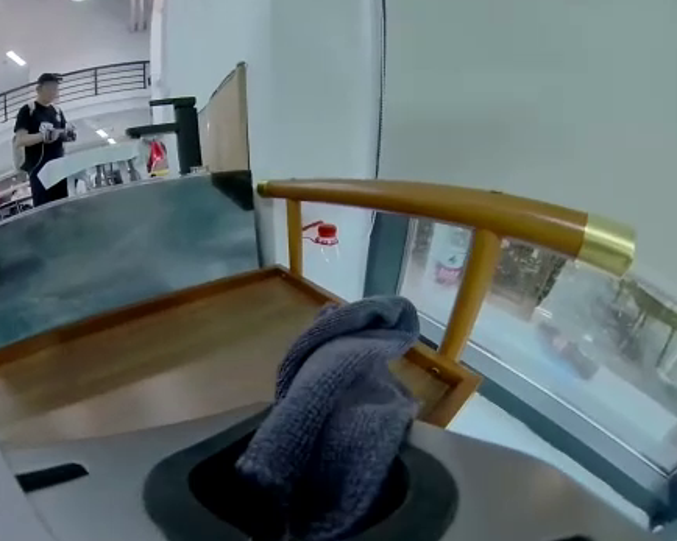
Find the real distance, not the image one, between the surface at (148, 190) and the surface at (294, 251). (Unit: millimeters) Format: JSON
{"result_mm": 214}
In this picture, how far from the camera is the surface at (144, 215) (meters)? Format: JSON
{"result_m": 0.247}
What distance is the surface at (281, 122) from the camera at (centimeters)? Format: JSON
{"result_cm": 37.0}
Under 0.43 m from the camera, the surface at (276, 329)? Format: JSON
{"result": true}
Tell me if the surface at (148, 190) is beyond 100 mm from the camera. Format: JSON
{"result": true}
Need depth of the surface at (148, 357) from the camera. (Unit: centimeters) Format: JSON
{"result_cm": 16.9}
